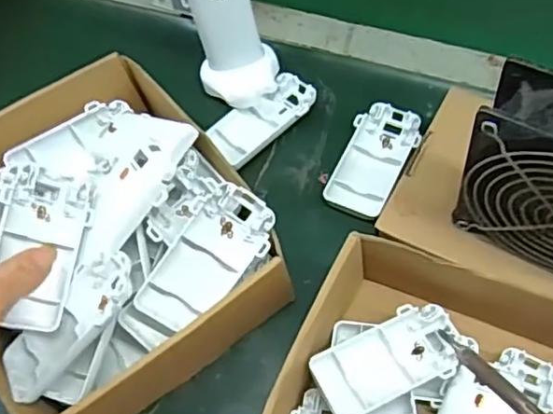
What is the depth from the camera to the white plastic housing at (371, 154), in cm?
47.7
